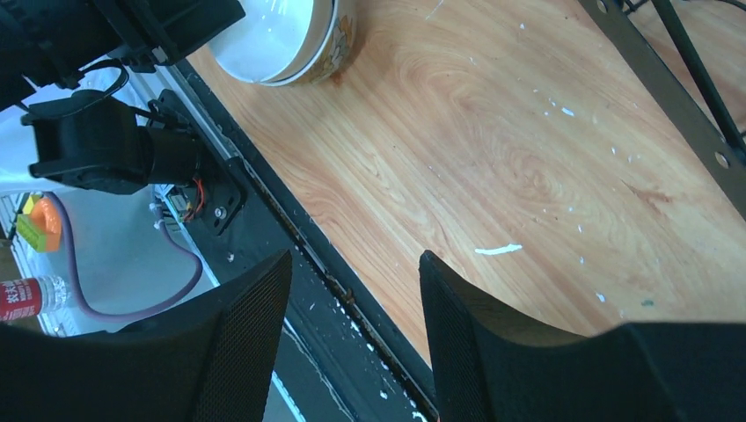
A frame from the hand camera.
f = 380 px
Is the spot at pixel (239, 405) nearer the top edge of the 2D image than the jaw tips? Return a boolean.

False

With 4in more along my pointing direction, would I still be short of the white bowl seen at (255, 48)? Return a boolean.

True

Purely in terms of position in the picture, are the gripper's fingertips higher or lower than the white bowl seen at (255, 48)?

Lower

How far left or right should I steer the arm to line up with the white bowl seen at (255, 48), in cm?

Left by 8.6cm

